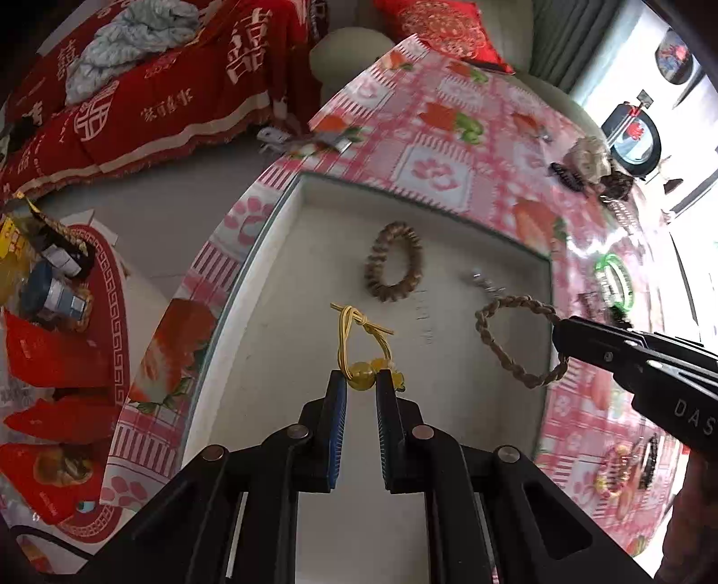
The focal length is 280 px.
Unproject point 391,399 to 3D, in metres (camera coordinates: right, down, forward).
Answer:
(0.011, 0.034, 0.099)

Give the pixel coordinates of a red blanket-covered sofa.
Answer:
(148,99)

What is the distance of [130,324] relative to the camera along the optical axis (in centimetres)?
35.8

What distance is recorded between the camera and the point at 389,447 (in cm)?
7.6

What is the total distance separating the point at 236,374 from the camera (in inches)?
6.38

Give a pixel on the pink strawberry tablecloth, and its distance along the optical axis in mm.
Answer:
(431, 135), 264 mm

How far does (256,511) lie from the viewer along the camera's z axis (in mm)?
47

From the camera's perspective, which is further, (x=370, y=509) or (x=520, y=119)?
(x=520, y=119)

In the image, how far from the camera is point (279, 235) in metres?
0.184

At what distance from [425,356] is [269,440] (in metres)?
0.127

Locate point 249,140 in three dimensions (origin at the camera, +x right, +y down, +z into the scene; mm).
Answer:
(-444, -657, 886)

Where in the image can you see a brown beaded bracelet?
(395, 261)

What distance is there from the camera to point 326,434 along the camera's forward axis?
0.079 meters

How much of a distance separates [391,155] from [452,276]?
5.56 inches

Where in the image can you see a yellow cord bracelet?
(355,333)

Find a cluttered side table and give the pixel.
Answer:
(54, 288)

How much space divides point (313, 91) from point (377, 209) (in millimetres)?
756

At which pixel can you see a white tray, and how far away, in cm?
(314, 252), 19.5 cm

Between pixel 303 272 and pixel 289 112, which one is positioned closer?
pixel 303 272

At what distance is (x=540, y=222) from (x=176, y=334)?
346mm

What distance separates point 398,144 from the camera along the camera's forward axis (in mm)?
252

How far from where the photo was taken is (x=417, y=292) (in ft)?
0.633

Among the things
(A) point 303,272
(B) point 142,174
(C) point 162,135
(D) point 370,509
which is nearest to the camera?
(D) point 370,509
